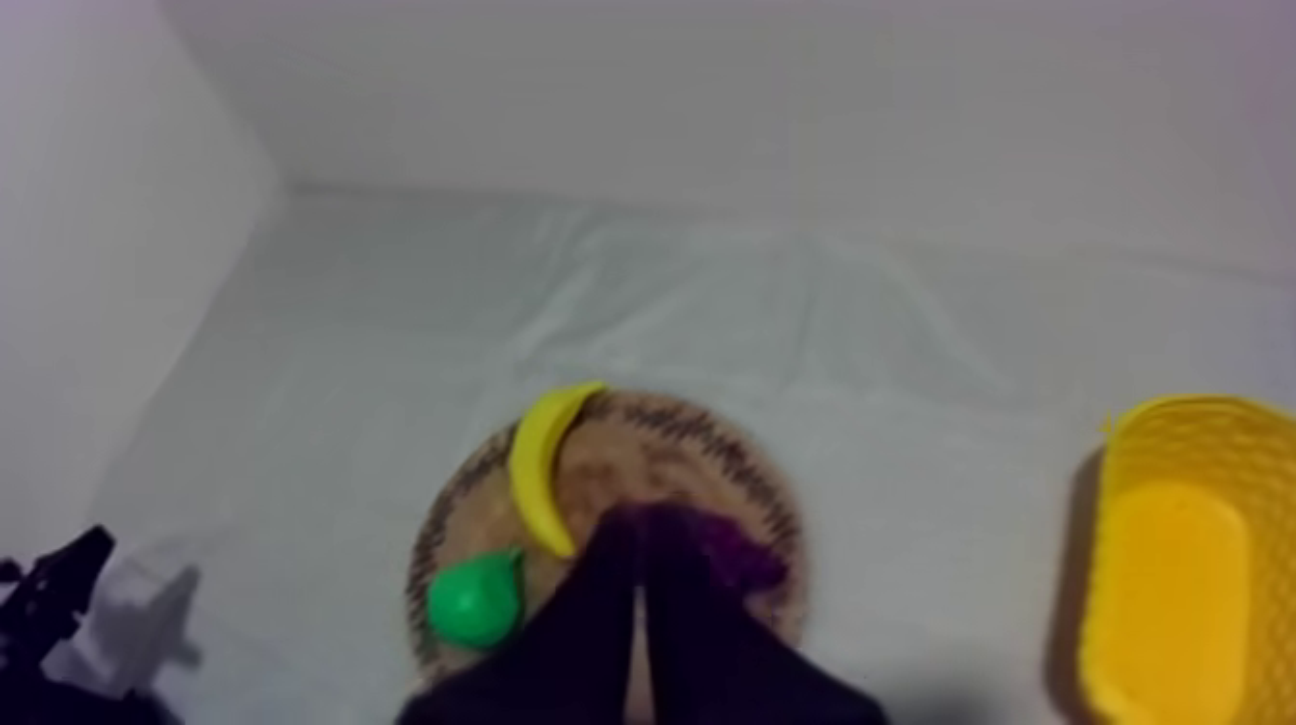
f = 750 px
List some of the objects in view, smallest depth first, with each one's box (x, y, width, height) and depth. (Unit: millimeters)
1. yellow plastic basket: [1080, 397, 216, 328], 401 mm
2. green toy: [426, 550, 97, 100], 483 mm
3. yellow banana: [507, 382, 101, 175], 559 mm
4. round brown plate: [405, 389, 403, 332], 584 mm

